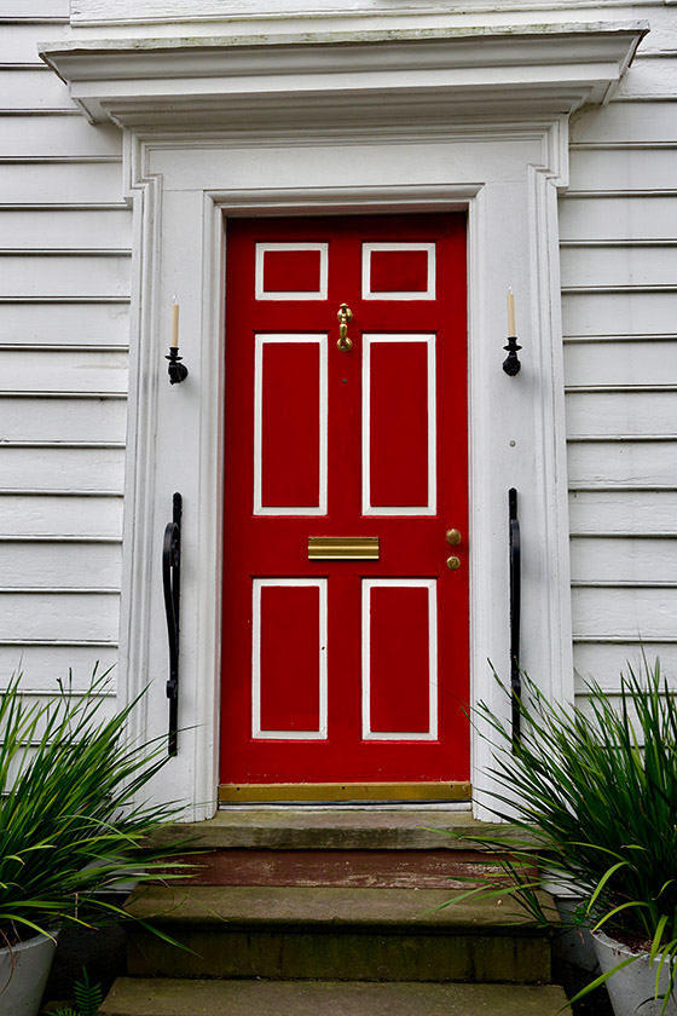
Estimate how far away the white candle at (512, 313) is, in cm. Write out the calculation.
Edges: (511, 289), (512, 338)
Physical size: about 16.8 cm
Apparent size = sqrt((512 - 511)^2 + (338 - 289)^2) = 49 px
Focal length: about 860 px
Depth = focal length * physical size / apparent size = 860 * 16.8 / 49 = 294.9 cm
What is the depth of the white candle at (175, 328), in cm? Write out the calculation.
Edges: (175, 303), (174, 348)
Physical size: about 16.0 cm
Apparent size = sqrt((175 - 174)^2 + (348 - 303)^2) = 45 px
Depth = focal length * physical size / apparent size = 860 * 16.0 / 45 = 305.8 cm
